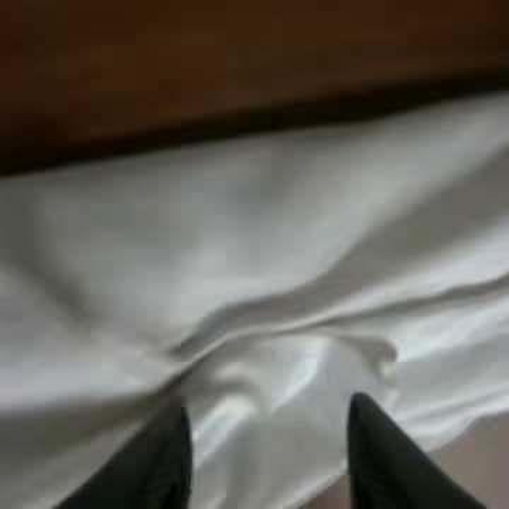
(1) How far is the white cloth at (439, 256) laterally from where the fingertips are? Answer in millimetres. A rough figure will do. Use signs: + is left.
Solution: -55
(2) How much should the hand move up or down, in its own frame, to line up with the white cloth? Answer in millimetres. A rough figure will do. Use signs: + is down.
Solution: -6
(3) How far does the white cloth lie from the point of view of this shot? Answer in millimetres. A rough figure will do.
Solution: 150
